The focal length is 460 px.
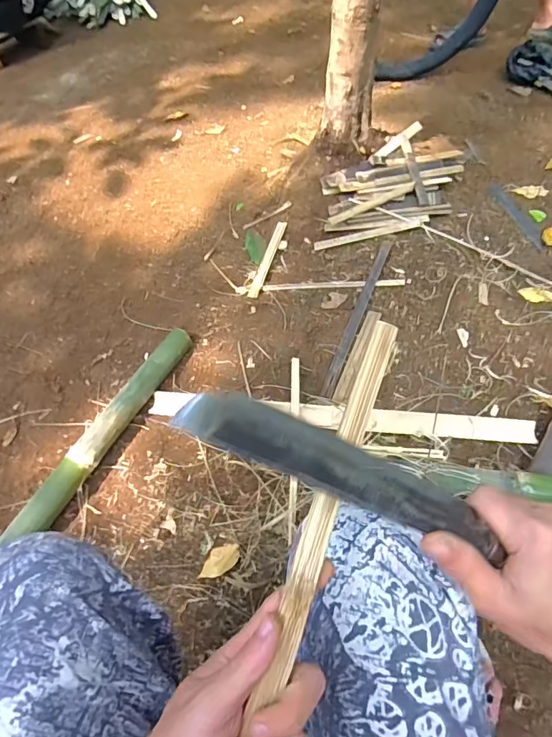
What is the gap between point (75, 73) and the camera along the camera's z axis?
6.781 ft

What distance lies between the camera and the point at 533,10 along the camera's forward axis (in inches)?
83.85

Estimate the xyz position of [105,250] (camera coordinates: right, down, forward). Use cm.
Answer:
(-47.6, -33.0, 128.9)

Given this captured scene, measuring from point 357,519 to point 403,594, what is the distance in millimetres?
61

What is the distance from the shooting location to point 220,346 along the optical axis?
1039mm

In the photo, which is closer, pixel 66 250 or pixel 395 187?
pixel 395 187

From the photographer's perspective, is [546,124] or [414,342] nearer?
[414,342]

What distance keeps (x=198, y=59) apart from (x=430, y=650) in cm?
240.7

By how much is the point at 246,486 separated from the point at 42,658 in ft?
1.82

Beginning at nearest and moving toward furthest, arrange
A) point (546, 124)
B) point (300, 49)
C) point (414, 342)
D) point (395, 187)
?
1. point (414, 342)
2. point (395, 187)
3. point (546, 124)
4. point (300, 49)

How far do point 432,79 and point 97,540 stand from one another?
1.97 metres

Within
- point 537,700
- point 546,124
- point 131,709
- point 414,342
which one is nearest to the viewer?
point 131,709

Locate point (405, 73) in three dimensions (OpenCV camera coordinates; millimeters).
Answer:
(505, -1153, 1805)

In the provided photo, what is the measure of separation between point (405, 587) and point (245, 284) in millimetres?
875

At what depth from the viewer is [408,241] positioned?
1.10 m

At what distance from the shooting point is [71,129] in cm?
173.2

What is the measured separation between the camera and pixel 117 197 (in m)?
1.45

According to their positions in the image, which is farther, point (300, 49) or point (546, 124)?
point (300, 49)

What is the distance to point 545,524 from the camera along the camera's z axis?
28.1 centimetres

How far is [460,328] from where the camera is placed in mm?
1004

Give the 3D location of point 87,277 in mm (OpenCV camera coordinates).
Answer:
(-501, -243, 1228)

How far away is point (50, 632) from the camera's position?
33.4 cm

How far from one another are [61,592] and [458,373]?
2.722 feet
